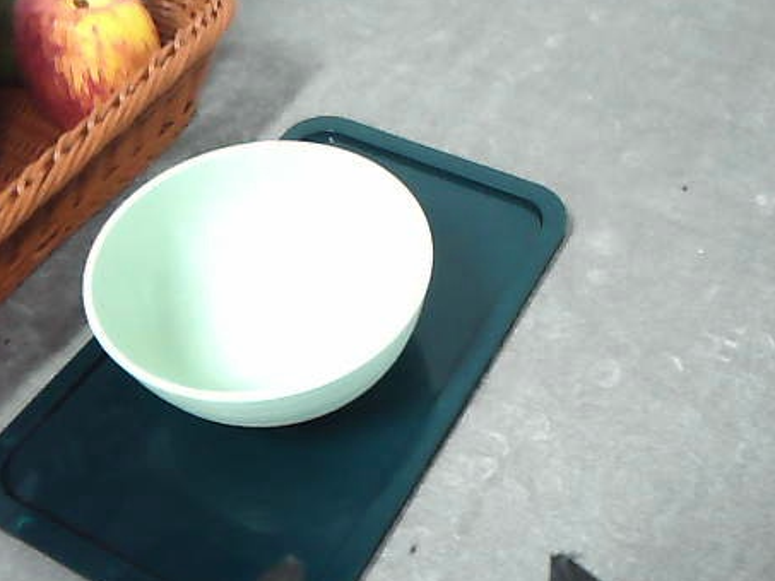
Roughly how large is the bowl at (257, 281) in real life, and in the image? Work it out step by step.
Actual size ~ 13.0 cm
Edge pixels: (82, 282), (428, 282)
Size in pixels = 428 - 82 = 346 px
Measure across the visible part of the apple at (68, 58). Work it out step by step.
Actual size ~ 6.1 cm
Edge pixels: (17, 58), (147, 58)
Size in pixels = 147 - 17 = 130 px
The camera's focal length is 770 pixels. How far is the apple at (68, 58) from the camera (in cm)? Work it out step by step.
Depth = focal length * actual size / size in pixels = 770 * 6.1 / 130 = 36.1 cm
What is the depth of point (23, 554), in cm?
30.5
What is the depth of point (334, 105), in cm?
44.9
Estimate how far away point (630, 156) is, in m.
0.419
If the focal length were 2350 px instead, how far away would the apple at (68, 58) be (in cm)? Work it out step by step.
Depth = focal length * actual size / size in pixels = 2350 * 6.1 / 130 = 110.3 cm
